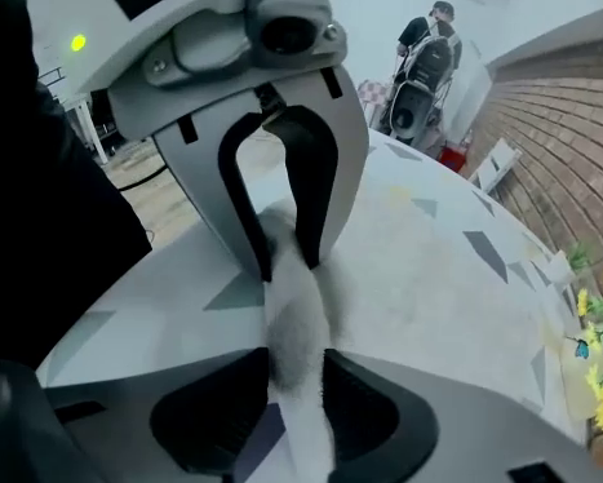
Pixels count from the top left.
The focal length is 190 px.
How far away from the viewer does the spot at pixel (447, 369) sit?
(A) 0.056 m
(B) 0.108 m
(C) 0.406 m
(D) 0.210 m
(B) 0.108 m
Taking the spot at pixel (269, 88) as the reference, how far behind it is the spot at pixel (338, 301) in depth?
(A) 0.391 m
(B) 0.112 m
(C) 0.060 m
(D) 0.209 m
(C) 0.060 m
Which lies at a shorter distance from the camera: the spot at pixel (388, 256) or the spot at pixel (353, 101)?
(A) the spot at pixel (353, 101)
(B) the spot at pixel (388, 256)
(A) the spot at pixel (353, 101)
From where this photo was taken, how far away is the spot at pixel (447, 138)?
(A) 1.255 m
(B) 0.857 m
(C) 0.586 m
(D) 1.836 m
(D) 1.836 m
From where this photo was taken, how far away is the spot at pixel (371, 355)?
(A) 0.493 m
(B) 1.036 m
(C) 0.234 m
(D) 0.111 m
(D) 0.111 m
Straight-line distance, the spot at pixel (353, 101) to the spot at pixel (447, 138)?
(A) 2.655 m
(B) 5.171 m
(A) 2.655 m
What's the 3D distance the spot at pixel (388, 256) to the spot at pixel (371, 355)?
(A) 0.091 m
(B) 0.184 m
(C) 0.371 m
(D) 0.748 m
(A) 0.091 m
